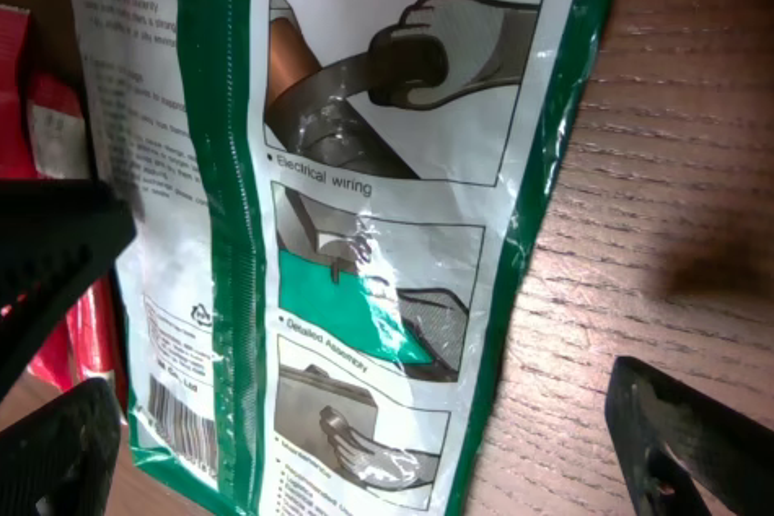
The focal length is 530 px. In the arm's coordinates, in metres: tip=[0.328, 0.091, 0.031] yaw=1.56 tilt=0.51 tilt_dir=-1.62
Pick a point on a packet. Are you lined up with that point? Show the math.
Packet: pixel (329, 168)
Spot straight below the gripper: (426, 313)
Gap right in the picture ~ -0.024 m
Gap up in the picture ~ 0.033 m
Picture right, in the arm's axes = (cos(yaw), sin(yaw)) = (cos(1.56), sin(1.56)) = (0.011, 1.000)
Picture up, in the arm's axes = (-sin(yaw), cos(yaw)) = (-1.000, 0.011)
Move = gap right * picture right + gap up * picture up = -0.024 * (0.011, 1.000) + 0.033 * (-1.000, 0.011) = (-0.033, -0.024) m
New position = tip + move = (0.328, 0.091) + (-0.033, -0.024) = (0.295, 0.067) m
Length of the move = sqrt((-0.033)**2 + (-0.024)**2) = 0.041 m
Lined up (within 0.02 m)? 0.041 >= 0.02, so no
